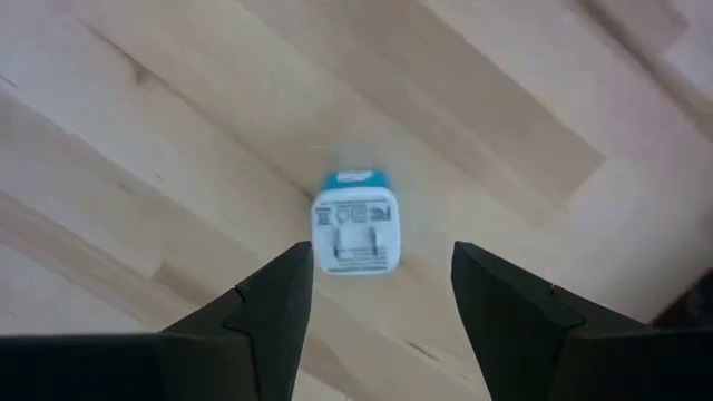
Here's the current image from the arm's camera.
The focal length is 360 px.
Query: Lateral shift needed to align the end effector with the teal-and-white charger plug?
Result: 1 centimeter left
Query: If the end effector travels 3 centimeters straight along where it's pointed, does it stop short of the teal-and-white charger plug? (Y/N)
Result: Y
